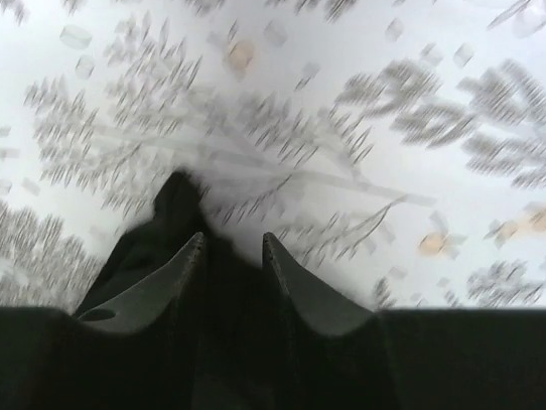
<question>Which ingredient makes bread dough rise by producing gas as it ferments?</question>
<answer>Yeast</answer>
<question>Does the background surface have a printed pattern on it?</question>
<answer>Yes, it is printed with a pattern.</answer>
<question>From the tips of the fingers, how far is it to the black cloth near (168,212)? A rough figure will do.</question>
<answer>Around 3 cm.</answer>
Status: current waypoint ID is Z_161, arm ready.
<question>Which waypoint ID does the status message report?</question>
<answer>Z_161</answer>
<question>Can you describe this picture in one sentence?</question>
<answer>A dark gripper with two pointed fingers is close to a bunched-up piece of black fabric lying on a white surface with a grey leaf pattern.</answer>
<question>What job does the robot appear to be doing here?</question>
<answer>Probably handling or picking up fabric</answer>
